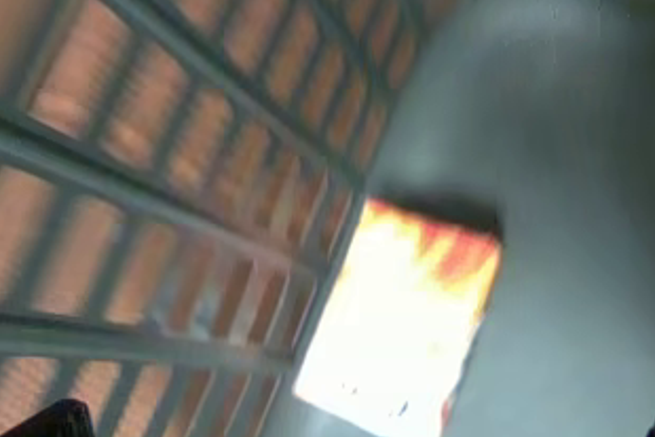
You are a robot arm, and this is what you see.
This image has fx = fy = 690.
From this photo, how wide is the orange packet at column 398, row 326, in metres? 0.053 m
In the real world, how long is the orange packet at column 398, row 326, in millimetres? 75 mm
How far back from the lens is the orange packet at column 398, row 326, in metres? 0.237 m
